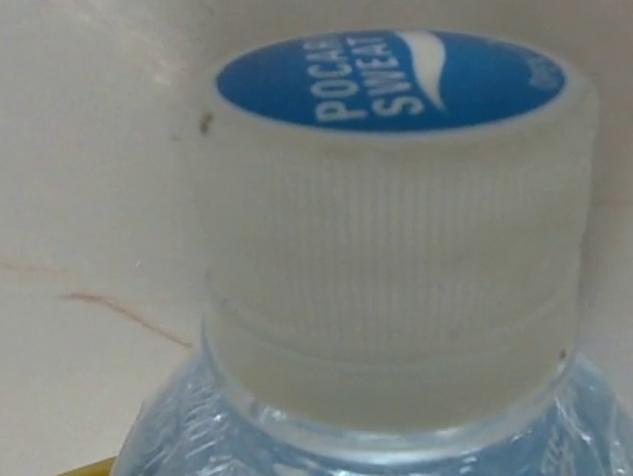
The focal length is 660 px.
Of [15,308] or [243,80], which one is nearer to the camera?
[243,80]

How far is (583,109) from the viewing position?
86 millimetres

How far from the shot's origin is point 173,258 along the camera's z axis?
0.354ft

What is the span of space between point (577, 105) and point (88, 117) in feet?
0.224

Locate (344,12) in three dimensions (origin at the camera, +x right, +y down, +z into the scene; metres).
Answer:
(0.004, -0.029, 0.086)

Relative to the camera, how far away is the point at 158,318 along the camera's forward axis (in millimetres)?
114

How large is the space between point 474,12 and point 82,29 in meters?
0.052

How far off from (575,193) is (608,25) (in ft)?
0.074

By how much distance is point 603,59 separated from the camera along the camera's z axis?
0.278 ft

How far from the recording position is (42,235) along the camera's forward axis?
0.108 meters

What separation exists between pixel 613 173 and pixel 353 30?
0.141 feet

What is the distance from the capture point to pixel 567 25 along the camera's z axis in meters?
0.083

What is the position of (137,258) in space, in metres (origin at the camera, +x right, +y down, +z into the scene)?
(-0.029, 0.003, 0.109)

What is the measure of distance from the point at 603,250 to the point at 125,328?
81mm

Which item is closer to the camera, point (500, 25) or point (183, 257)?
point (500, 25)

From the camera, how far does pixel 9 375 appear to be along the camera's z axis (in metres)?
0.125

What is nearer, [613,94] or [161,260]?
[613,94]

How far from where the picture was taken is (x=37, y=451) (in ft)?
0.443

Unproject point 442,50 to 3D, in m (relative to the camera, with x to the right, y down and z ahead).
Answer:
(0.016, -0.024, 0.082)

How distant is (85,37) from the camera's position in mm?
91

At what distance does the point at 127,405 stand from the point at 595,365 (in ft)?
0.284
